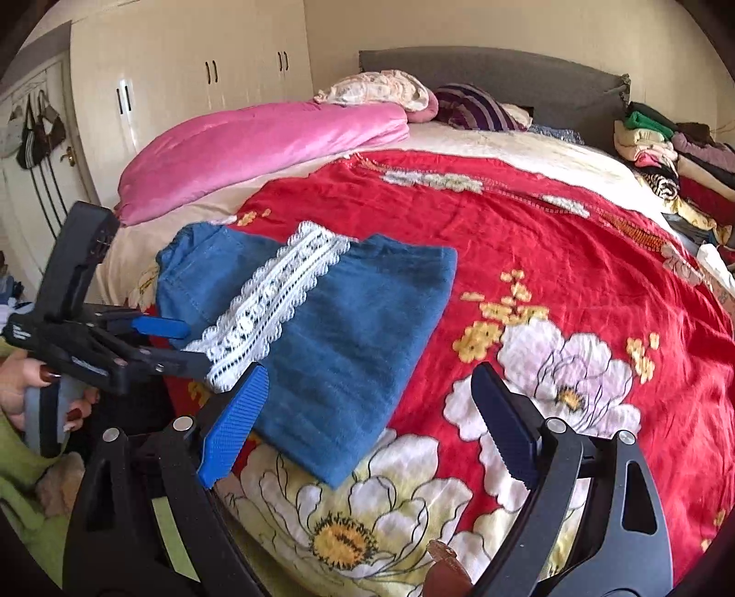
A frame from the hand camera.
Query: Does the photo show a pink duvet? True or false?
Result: True
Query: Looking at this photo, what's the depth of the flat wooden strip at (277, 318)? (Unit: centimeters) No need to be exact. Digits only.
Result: No flat wooden strip visible
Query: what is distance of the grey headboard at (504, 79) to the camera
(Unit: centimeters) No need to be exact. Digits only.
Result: 138
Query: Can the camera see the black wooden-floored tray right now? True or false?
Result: False
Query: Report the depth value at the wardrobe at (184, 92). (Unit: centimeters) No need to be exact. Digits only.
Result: 146
